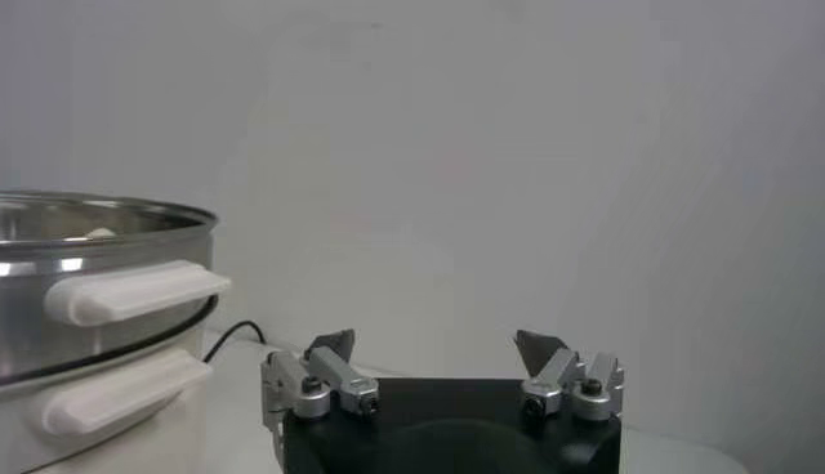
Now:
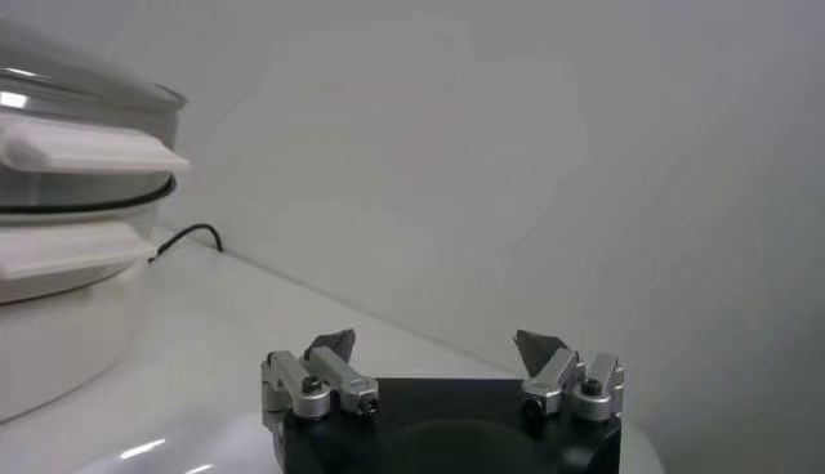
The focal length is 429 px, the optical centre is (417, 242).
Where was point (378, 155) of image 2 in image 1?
[398, 221]
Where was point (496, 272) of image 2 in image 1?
[539, 312]
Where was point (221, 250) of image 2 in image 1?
[263, 343]
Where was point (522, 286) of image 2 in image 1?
[568, 321]
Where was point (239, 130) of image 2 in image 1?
[263, 225]
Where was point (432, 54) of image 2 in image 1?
[430, 118]
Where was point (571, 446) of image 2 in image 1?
on the gripper
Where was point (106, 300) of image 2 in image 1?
[172, 425]
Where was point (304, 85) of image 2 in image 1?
[317, 171]
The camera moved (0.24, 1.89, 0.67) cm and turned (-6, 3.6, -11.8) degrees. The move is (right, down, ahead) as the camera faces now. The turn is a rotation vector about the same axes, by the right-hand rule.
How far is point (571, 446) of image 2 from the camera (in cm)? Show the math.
In image 1: it moves with the camera, so can't triangulate
Estimated depth: about 13.1 cm
